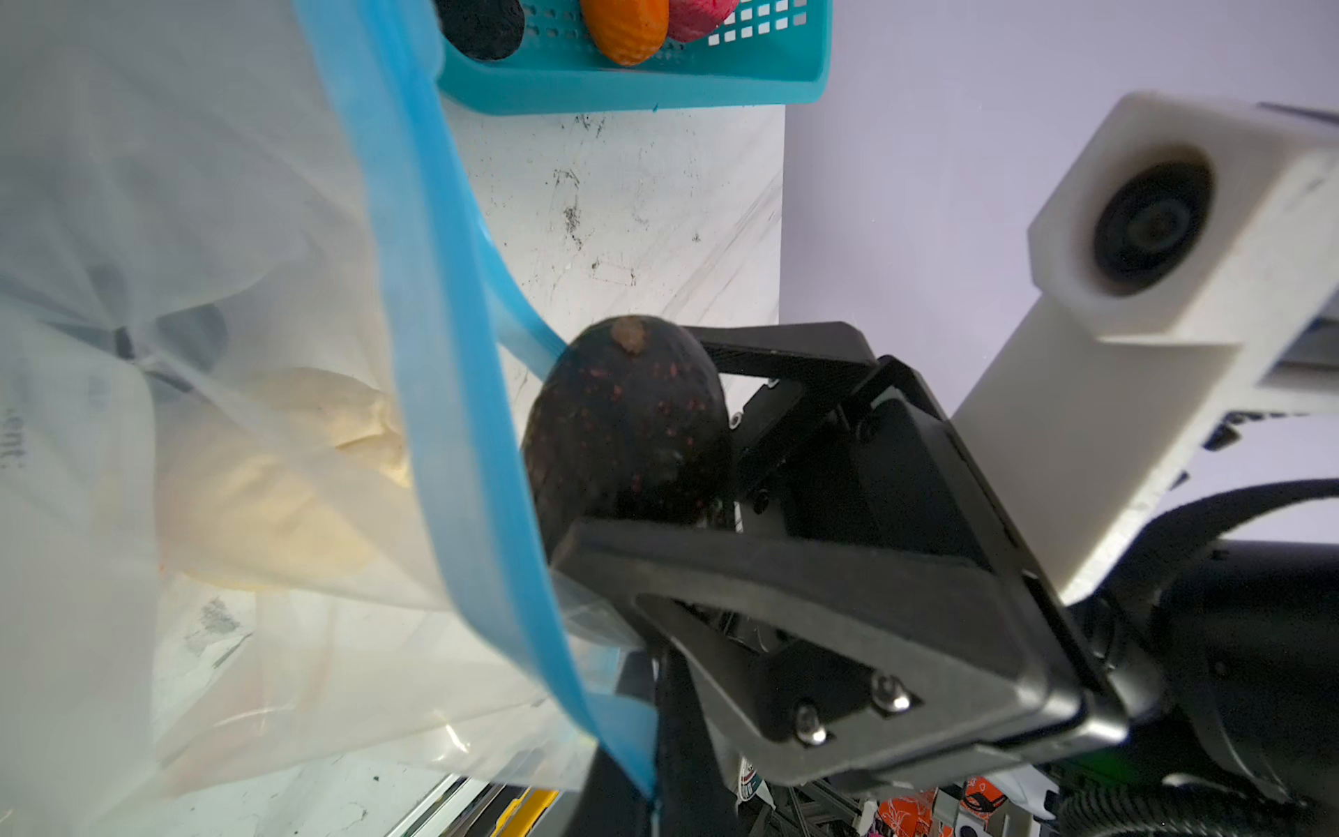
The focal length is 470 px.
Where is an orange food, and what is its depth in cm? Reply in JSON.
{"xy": [634, 44], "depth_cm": 29.5}
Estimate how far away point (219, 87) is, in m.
0.181
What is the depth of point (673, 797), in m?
0.061
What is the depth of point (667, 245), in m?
0.415
